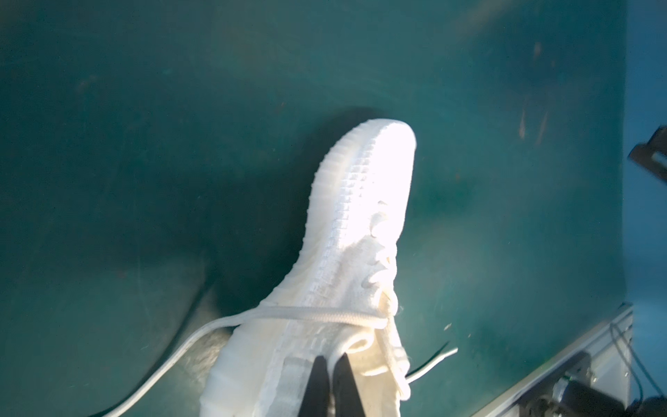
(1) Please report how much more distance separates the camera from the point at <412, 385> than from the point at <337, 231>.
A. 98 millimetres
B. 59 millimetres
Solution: A.
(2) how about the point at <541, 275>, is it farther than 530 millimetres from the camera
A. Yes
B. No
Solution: B.
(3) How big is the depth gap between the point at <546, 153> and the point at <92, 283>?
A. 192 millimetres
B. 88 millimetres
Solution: A.
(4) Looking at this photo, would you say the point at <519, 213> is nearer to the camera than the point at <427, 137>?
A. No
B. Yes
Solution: A.
